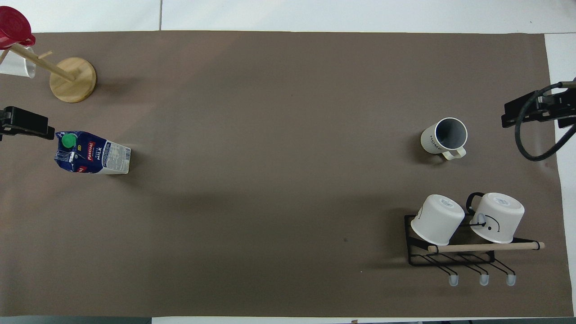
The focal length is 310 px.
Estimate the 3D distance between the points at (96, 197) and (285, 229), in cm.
52.2
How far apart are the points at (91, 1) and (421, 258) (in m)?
1.202
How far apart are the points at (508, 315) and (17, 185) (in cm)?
136.7
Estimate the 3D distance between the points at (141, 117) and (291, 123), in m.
0.426
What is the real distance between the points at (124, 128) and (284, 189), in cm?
48.5
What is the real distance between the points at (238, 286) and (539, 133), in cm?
92.8
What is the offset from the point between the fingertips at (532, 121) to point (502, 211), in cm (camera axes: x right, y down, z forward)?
7.8, 17.7, 18.2
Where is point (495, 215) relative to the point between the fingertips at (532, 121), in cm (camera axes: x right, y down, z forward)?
7.0, 18.8, 19.4
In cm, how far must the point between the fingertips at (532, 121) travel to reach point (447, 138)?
34.9
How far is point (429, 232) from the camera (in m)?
0.708
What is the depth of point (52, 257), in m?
0.826
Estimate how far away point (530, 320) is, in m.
0.813
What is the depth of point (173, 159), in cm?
85.5
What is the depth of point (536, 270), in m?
0.824
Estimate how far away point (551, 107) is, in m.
0.415
